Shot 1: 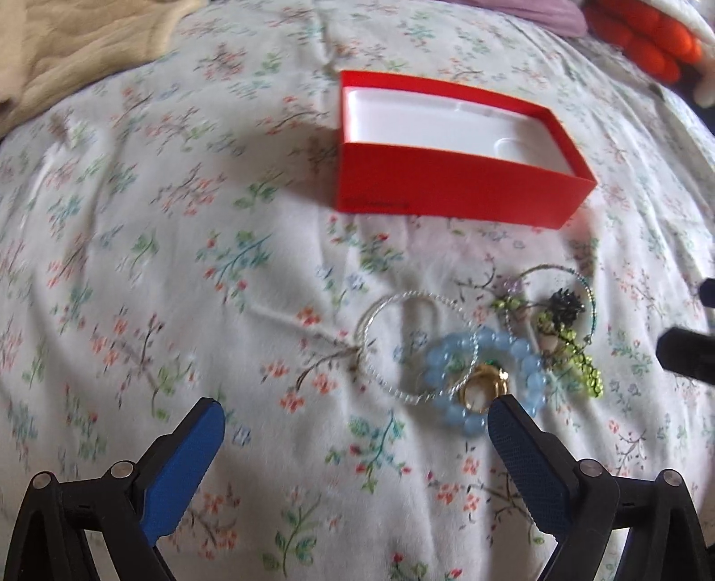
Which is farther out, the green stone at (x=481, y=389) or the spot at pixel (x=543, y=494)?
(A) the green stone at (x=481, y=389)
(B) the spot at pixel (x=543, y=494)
(A)
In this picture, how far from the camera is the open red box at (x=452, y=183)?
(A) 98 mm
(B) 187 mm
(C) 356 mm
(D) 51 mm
(B)
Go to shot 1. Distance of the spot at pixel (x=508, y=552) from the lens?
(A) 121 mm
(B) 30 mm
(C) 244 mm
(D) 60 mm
(A)
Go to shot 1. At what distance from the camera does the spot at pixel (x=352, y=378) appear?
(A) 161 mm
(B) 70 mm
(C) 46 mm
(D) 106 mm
(A)
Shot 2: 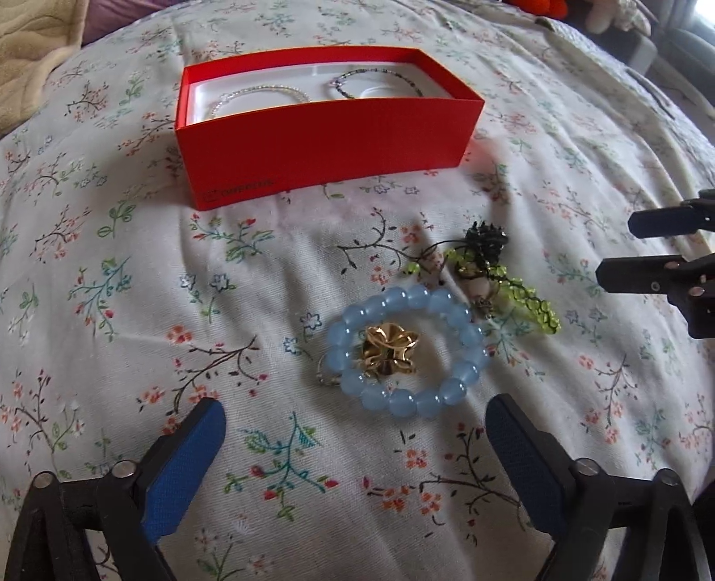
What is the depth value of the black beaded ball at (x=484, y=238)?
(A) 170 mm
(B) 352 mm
(A)
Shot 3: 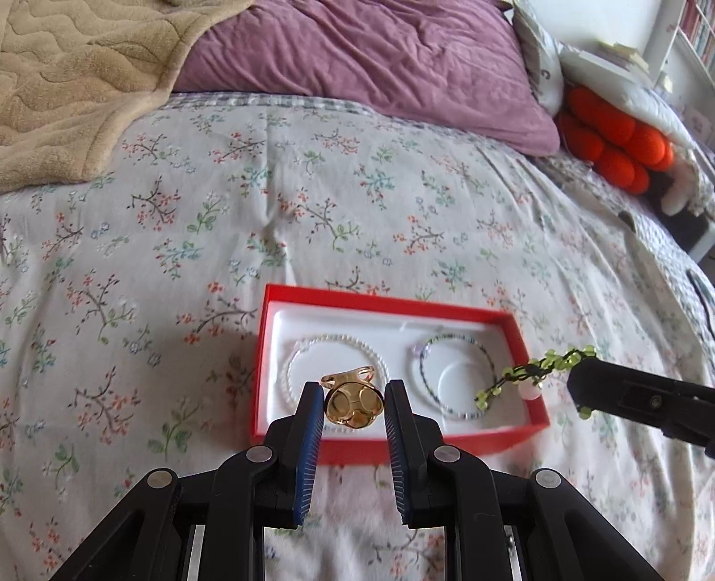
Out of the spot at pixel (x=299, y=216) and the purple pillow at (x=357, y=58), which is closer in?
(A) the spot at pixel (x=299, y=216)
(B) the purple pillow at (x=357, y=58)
(A)
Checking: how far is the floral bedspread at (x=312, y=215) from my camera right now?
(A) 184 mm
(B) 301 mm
(B)
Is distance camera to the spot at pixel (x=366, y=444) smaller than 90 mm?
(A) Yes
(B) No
(B)
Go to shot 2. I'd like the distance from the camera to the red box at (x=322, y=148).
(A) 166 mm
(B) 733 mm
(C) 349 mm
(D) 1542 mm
(A)
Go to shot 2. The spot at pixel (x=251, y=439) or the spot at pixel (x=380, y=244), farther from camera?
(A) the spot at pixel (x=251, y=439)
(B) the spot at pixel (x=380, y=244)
(B)
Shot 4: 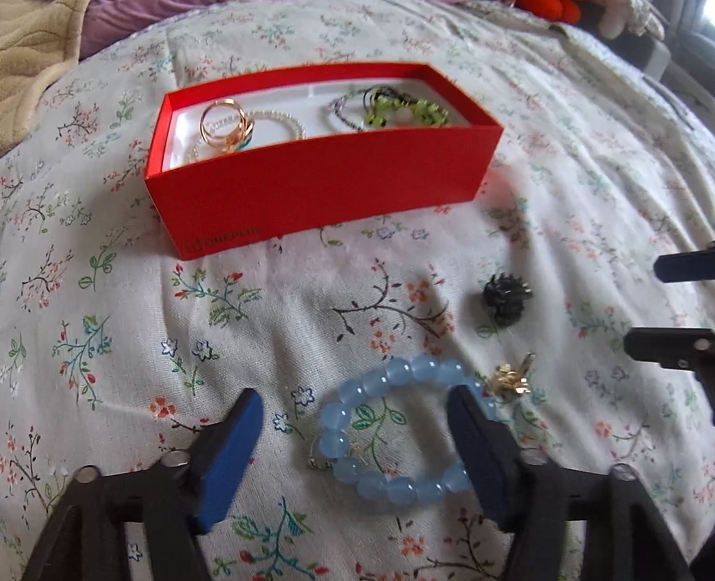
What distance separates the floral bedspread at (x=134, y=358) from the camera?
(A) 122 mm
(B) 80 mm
(A)
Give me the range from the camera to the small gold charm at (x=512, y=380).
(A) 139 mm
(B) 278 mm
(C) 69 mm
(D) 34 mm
(A)
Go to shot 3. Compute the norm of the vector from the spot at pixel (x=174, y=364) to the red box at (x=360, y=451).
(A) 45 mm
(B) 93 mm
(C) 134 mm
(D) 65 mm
(C)
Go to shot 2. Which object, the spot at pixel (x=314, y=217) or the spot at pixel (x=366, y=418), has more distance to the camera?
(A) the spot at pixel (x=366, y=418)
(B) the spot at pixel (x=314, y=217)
(B)
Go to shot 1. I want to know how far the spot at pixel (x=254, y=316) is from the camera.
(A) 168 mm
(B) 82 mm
(A)
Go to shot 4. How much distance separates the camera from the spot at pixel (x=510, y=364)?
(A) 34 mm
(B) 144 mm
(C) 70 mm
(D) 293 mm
(B)
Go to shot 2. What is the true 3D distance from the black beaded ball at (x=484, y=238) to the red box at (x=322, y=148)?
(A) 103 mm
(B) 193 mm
(A)
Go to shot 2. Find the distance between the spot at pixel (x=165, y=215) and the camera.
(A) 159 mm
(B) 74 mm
(A)
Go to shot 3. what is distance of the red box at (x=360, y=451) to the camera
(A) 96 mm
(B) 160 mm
(B)
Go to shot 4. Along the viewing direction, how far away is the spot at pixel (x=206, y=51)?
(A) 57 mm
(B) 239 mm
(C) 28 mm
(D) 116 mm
(B)
